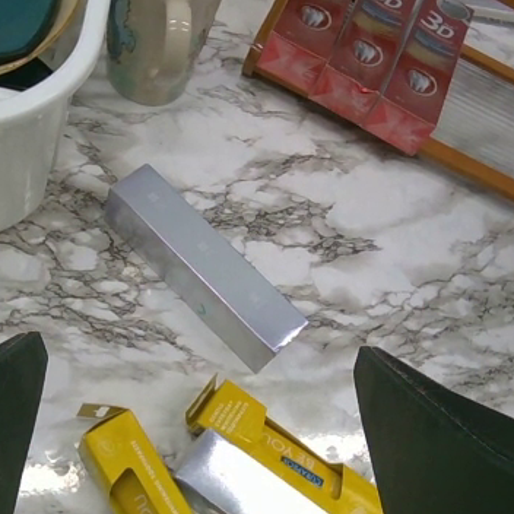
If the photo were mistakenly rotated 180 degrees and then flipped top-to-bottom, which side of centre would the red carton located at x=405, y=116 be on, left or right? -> left
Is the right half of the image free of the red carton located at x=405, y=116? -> no
